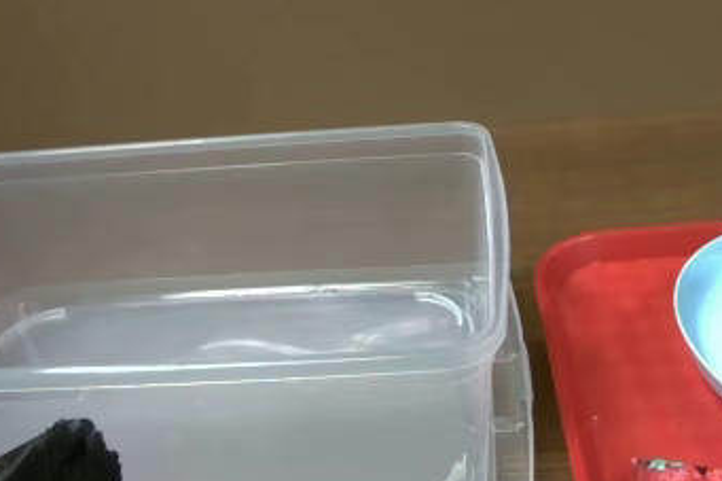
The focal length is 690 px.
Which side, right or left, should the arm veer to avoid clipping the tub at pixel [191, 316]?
right
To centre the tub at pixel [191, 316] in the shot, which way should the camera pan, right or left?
left
